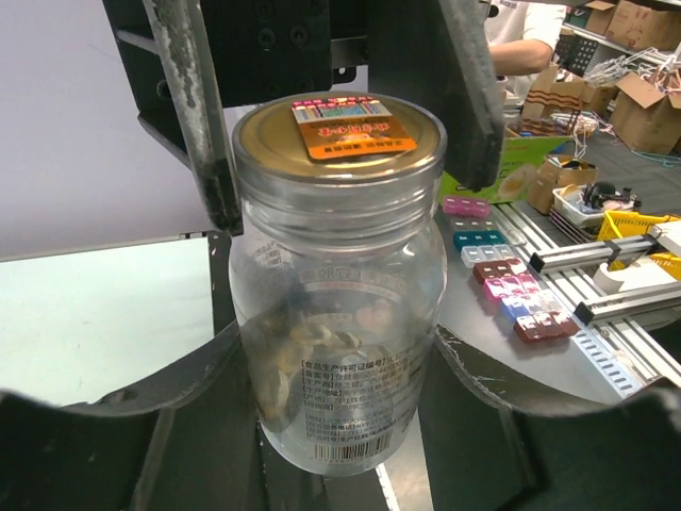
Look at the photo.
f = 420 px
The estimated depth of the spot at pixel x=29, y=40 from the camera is 54 centimetres.
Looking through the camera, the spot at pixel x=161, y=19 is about 8 centimetres away.
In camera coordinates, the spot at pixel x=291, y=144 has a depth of 8 centimetres.
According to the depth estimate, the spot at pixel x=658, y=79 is 392 centimetres from the camera.
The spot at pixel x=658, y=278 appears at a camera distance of 75 centimetres.
